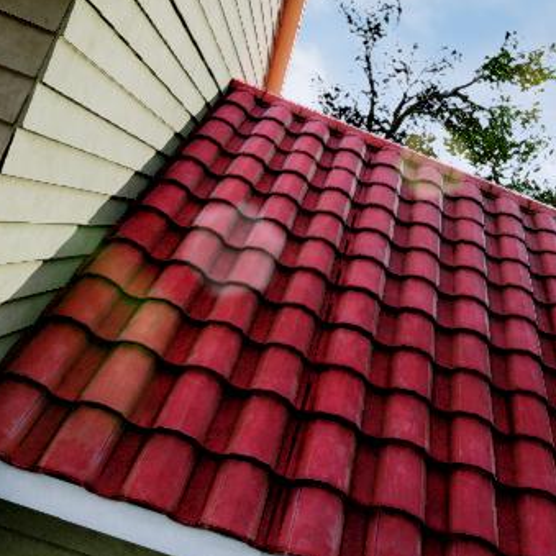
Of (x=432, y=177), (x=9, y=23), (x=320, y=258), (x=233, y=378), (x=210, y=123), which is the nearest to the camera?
(x=9, y=23)

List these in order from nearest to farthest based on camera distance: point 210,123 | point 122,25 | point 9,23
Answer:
point 9,23 < point 122,25 < point 210,123

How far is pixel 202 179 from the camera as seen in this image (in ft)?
17.5

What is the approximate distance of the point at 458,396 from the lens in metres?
4.37

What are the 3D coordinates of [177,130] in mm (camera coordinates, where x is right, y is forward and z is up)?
(-975, 5233, 1493)

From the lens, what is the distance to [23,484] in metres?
3.51

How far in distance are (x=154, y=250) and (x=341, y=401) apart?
1.99 m

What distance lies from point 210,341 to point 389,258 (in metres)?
2.08

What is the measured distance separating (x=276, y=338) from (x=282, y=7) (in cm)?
571

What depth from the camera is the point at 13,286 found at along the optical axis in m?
3.46

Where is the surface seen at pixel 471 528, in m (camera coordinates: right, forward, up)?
(1.33, 3.69, -1.67)

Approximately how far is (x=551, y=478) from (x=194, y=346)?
291 centimetres

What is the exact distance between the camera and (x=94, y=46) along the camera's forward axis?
9.87ft

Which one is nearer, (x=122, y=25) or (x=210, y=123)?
(x=122, y=25)

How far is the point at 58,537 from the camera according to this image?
4037 mm

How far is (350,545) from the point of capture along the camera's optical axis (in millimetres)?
3576

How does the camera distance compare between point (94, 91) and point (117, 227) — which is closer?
point (94, 91)

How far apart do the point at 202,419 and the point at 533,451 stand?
2.59m

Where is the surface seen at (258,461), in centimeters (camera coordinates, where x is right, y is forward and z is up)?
(-10, 368, -116)

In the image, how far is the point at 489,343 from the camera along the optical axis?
4851 mm

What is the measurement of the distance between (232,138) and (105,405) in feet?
10.7

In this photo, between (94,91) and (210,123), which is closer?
(94,91)

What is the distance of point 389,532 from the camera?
3.59 m
